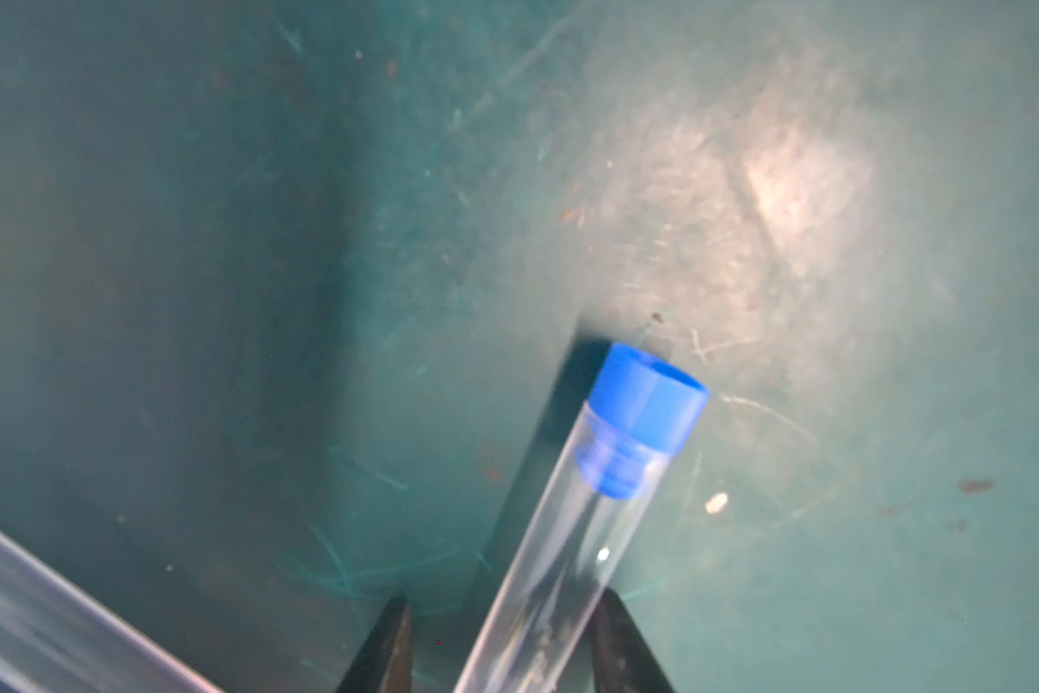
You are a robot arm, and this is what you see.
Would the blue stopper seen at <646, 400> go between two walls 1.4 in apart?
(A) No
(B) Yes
(B)

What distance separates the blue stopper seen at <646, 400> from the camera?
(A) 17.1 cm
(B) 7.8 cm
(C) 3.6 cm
(B)

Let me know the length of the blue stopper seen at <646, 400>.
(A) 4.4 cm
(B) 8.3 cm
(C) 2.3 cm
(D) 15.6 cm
(C)

